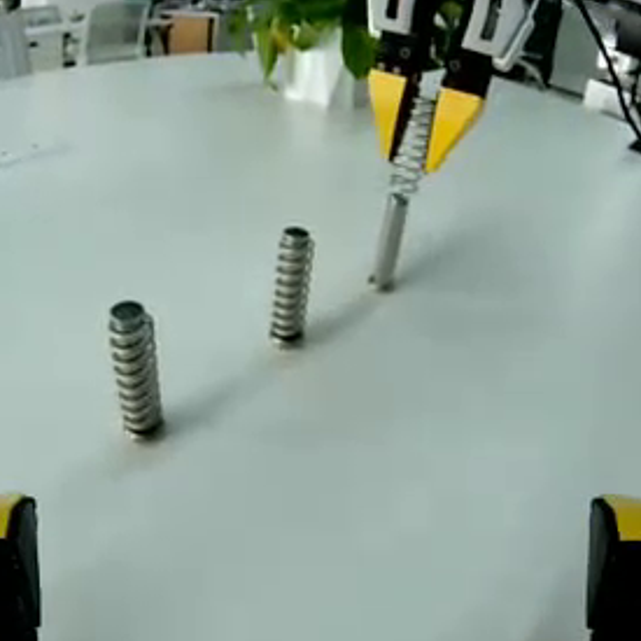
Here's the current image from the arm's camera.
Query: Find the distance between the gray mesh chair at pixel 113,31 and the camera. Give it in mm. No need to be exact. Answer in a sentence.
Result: The camera depth at the gray mesh chair at pixel 113,31 is 2630 mm.
